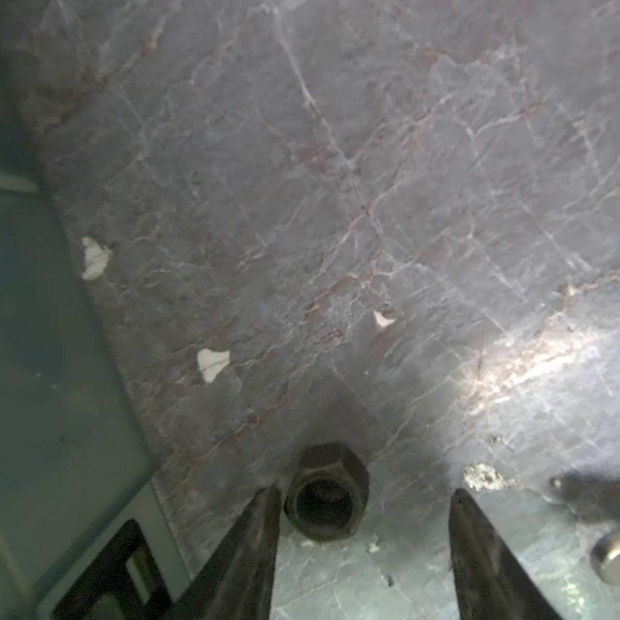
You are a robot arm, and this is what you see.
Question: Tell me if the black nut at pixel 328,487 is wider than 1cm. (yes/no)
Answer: Yes.

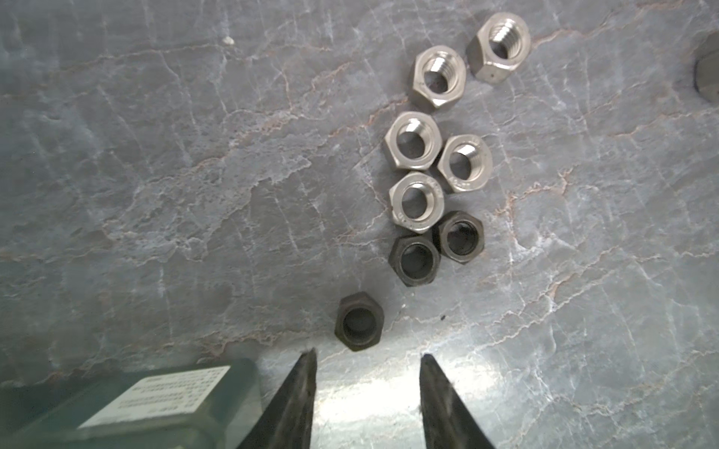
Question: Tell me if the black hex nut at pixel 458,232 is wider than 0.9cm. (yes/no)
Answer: Yes.

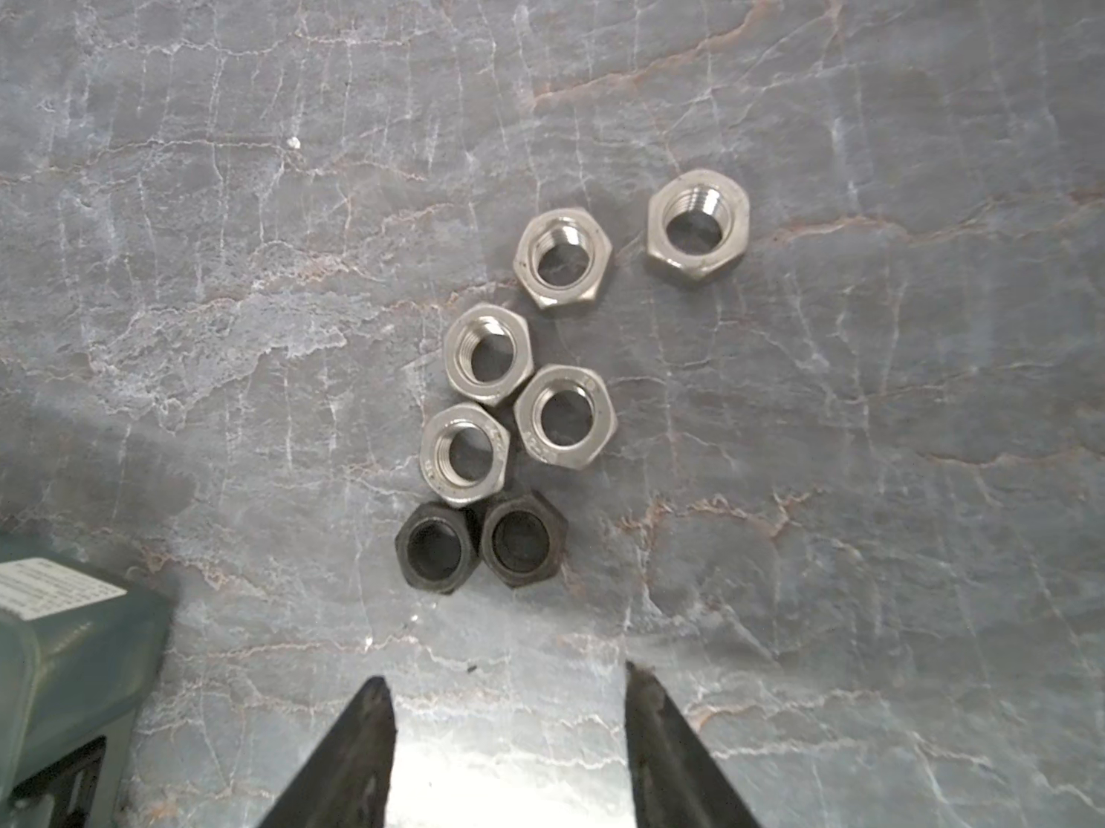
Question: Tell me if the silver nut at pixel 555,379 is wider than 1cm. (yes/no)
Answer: Yes.

